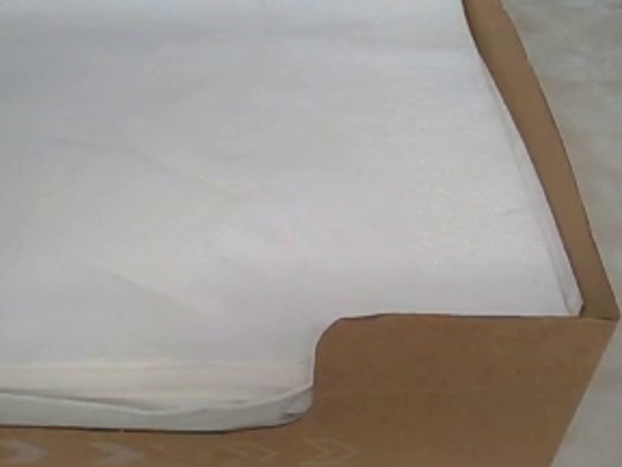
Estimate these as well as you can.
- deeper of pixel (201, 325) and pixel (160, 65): pixel (160, 65)
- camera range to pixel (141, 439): 19 cm
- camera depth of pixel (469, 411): 19 cm
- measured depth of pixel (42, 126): 24 cm
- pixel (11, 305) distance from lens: 19 cm
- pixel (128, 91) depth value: 25 cm
